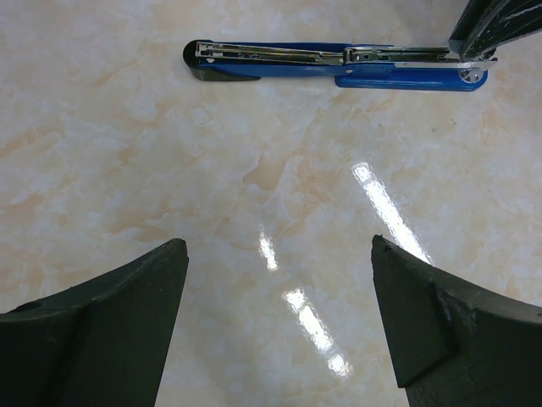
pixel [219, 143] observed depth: 29.9 centimetres
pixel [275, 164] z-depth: 30.1 centimetres
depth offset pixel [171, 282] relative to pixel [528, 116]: -20.2 centimetres
